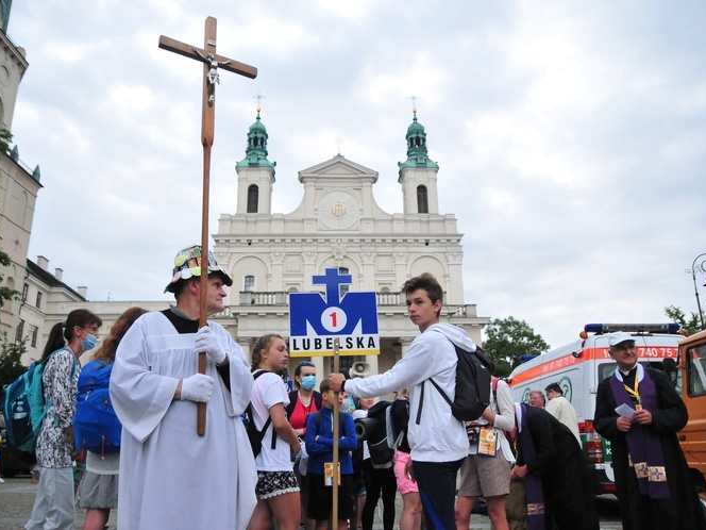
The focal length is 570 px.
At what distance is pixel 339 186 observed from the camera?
155 feet

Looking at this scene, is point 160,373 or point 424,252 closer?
point 160,373

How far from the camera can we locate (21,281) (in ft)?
122

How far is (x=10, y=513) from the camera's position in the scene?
863 cm

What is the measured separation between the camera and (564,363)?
431 inches

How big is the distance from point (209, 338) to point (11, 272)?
39.1m

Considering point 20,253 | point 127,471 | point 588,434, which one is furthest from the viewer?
point 20,253

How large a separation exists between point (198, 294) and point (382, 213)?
144 feet

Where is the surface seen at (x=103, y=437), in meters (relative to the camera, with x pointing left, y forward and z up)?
(1.95, 4.42, -1.35)

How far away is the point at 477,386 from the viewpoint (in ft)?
13.4

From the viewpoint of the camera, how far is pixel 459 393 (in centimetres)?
404

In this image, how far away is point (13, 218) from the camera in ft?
115

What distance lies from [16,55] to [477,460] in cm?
3918

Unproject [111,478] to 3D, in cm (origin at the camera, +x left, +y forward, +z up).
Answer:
(192, 450, -169)

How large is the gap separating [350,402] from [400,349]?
31650 millimetres

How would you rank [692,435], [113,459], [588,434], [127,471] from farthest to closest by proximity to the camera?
[588,434]
[692,435]
[113,459]
[127,471]

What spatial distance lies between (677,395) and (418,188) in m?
44.2

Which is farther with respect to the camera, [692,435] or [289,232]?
[289,232]

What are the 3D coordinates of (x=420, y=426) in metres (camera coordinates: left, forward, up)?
(-0.47, 4.01, -1.13)

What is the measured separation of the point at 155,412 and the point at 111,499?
6.69 ft

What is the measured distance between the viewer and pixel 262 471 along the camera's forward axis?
180 inches

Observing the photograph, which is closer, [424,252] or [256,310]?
[256,310]

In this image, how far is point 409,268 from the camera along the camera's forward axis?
45.4m
